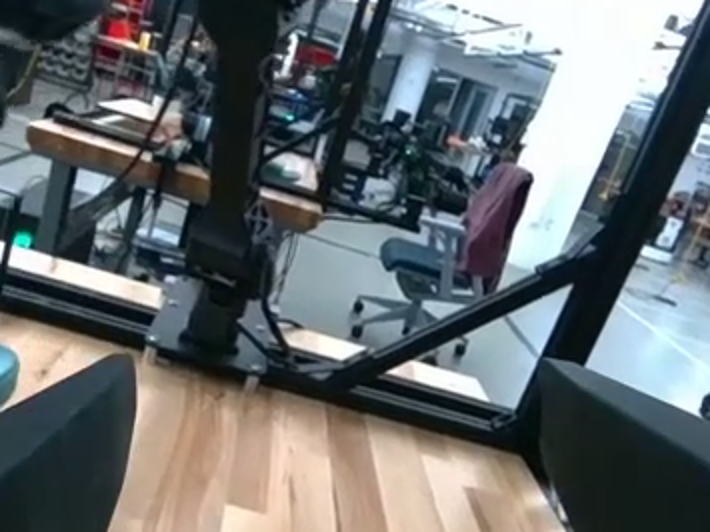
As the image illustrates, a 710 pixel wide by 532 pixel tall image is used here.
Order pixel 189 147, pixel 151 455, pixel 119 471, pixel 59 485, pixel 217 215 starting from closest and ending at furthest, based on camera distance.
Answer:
pixel 59 485, pixel 119 471, pixel 151 455, pixel 217 215, pixel 189 147

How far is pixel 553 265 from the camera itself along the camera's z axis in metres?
0.668

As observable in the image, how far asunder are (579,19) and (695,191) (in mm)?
1598

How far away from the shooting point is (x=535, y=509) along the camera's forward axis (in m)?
0.627

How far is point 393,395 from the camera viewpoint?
720 mm

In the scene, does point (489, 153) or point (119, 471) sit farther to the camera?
point (489, 153)

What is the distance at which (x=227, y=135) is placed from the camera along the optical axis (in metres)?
0.538

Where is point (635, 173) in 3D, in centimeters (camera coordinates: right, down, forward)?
(25.9, -8.6, 63.2)

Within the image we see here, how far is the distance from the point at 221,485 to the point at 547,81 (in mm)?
4665

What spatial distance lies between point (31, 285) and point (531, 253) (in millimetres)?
4475

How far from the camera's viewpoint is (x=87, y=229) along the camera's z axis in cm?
201.2

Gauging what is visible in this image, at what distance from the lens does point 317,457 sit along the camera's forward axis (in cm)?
57.9

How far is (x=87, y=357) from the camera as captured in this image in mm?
601

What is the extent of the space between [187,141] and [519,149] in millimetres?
3535

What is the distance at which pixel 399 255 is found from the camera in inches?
123.93

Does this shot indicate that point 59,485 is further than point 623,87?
No

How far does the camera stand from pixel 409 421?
27.55 inches

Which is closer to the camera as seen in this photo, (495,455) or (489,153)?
(495,455)

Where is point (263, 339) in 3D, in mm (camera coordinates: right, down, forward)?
(-100, 79, 689)

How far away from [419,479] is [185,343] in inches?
10.41

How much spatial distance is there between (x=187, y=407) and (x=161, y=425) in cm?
4.4

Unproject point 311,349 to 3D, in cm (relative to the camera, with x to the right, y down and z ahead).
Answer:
(-5.3, 9.8, 75.8)

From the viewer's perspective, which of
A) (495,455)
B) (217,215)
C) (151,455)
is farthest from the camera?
(495,455)
